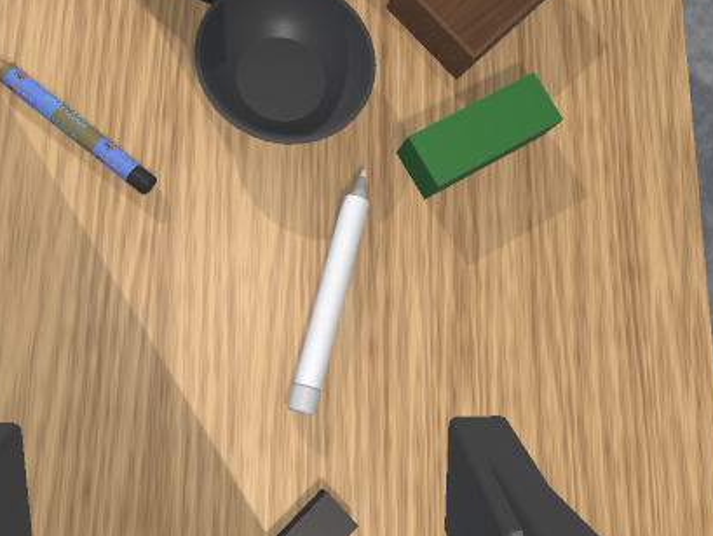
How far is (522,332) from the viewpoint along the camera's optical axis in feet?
1.50

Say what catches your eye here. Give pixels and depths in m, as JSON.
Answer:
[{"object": "marker", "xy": [330, 299], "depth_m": 0.421}, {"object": "bowl", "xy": [285, 60], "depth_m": 0.456}]

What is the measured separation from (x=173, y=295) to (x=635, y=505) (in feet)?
0.99

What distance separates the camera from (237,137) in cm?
44.4

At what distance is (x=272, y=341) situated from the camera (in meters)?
0.42

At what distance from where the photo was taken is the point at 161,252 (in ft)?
1.38

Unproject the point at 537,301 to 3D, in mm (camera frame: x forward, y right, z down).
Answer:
(465, 112, 20)

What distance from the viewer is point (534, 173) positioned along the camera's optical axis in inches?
18.97

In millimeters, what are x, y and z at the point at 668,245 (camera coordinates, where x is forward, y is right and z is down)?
(492, 202, -15)

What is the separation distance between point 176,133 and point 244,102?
0.149 feet

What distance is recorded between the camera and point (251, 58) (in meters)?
0.45

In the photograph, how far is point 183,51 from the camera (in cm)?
44.7

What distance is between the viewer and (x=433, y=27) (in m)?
0.46
